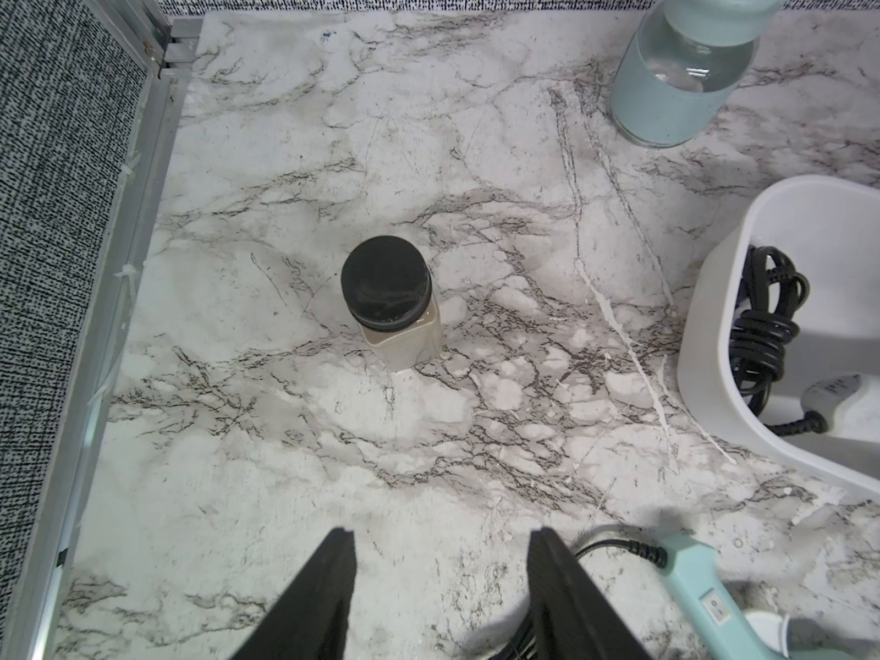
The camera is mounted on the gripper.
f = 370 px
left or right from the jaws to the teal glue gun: right
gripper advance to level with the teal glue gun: 2.1 inches
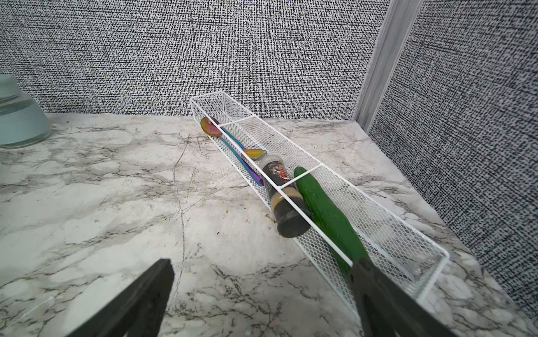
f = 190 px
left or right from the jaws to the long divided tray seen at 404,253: right
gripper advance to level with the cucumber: 3.8 inches
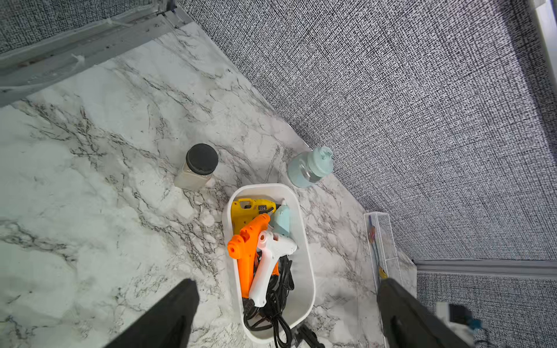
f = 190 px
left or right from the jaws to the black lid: left
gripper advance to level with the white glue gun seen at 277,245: 7.6 inches
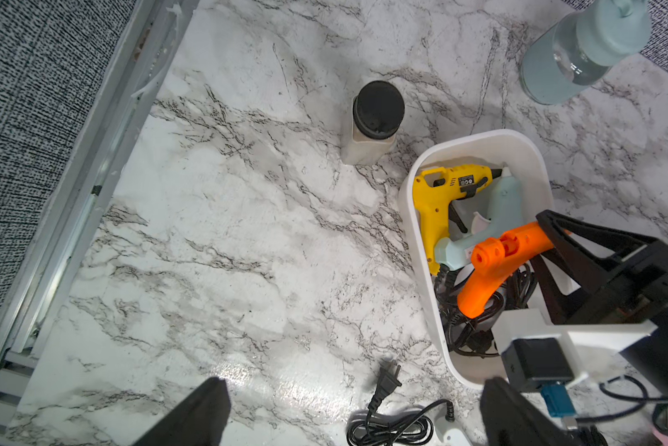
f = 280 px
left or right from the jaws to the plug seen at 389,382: right
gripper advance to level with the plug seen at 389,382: 6.0 inches
